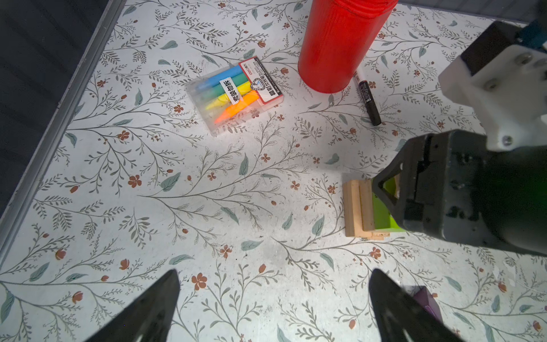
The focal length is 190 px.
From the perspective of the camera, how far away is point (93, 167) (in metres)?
0.285

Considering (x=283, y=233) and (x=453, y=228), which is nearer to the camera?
(x=453, y=228)

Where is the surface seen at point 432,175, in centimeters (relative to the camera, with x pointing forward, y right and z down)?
(13.3, 11.0, 0.3)

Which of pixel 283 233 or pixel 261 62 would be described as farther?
pixel 261 62

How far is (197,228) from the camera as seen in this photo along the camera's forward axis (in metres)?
0.271

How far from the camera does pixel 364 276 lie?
269 millimetres

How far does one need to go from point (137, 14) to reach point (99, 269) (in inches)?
17.06

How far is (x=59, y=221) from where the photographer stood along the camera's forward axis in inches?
10.20

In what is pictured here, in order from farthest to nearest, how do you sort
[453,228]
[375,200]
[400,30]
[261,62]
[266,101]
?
[400,30] → [261,62] → [266,101] → [375,200] → [453,228]

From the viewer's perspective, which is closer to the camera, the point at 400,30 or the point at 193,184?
the point at 193,184

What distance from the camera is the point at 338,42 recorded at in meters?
0.274

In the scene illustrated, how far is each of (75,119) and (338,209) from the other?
43.5cm

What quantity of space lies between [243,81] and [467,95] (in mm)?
288

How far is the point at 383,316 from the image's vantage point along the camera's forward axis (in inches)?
3.29

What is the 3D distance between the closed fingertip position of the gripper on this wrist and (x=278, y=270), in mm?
185

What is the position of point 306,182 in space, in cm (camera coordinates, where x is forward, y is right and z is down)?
(30.4, 5.1, 1.7)

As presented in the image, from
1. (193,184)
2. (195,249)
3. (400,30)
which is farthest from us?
(400,30)

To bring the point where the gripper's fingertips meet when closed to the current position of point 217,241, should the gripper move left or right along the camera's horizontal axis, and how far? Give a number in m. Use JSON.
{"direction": "left", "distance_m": 0.078}

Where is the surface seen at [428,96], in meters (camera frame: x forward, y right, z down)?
(0.378, 0.305, -0.137)

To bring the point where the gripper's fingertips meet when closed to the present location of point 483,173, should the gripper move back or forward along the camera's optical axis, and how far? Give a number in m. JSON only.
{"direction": "forward", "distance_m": 0.028}

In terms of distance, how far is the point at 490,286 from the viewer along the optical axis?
27.8cm

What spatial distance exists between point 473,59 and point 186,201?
12.97 inches

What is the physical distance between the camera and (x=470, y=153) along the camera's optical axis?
4.81 inches

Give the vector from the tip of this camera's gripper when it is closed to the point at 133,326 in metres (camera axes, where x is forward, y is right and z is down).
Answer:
(-0.029, -0.047, -0.002)

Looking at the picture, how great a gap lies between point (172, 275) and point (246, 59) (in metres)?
0.346

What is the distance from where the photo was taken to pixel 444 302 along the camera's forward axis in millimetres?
267

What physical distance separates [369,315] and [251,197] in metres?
0.217
